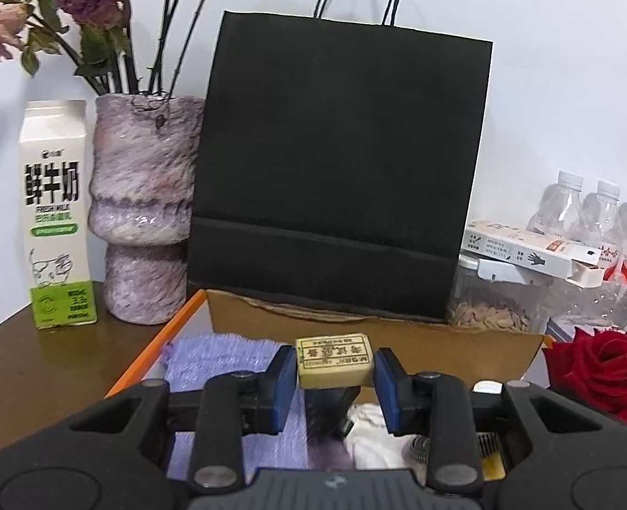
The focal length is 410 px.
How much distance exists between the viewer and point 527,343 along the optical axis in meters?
0.343

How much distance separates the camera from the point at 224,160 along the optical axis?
1.190ft

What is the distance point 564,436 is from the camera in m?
0.063

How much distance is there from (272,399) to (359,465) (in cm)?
14.5

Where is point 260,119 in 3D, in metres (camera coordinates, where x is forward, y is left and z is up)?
(0.351, 0.048, 0.121)

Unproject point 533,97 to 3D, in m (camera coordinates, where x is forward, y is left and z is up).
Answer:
(0.414, -0.261, 0.189)

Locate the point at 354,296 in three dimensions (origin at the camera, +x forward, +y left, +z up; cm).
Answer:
(38.2, -3.8, -3.9)

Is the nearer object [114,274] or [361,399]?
[361,399]

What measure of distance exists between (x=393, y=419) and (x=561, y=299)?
0.419 meters

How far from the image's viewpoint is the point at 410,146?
34.0 centimetres

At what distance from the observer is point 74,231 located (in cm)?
36.2

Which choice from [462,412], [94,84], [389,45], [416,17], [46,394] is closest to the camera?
[462,412]

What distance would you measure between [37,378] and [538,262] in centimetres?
46.7

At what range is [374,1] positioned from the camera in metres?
0.404

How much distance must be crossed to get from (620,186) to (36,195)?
65.2 centimetres

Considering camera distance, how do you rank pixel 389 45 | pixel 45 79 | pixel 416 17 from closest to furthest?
pixel 389 45 → pixel 416 17 → pixel 45 79

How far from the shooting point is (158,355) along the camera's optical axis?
256 mm

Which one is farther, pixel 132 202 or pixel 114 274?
pixel 114 274

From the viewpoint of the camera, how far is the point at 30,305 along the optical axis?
15.95 inches

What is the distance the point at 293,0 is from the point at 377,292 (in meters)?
0.342

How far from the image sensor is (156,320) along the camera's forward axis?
0.419 m

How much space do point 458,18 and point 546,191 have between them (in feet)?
0.770

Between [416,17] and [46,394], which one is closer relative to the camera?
[46,394]
